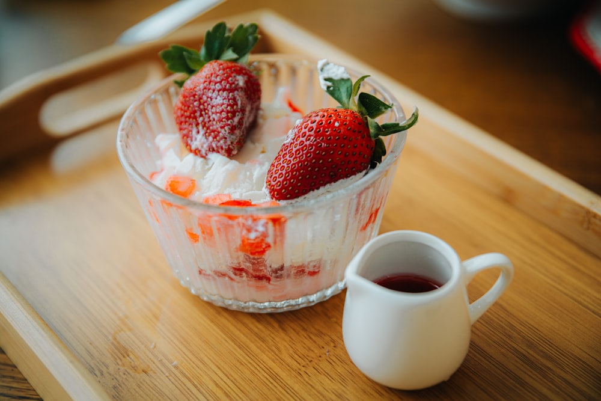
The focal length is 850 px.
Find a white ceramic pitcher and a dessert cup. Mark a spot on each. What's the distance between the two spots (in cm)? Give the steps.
White ceramic pitcher: pixel (413, 317), depth ~ 26.4 cm
Dessert cup: pixel (258, 234), depth ~ 28.4 cm
Gap across the image ~ 5.5 cm
Depth gap = 28.4 - 26.4 = 2.0 cm
Distance = sqrt(gap across the image**2 + depth gap**2) = sqrt(5.5**2 + 2.0**2) = 5.9 cm
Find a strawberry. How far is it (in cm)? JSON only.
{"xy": [332, 139], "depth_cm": 28.7}
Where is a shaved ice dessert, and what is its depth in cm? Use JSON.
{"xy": [261, 173], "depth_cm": 30.9}
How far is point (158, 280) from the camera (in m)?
0.34
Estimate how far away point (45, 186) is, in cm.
38.0
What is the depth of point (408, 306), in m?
0.26
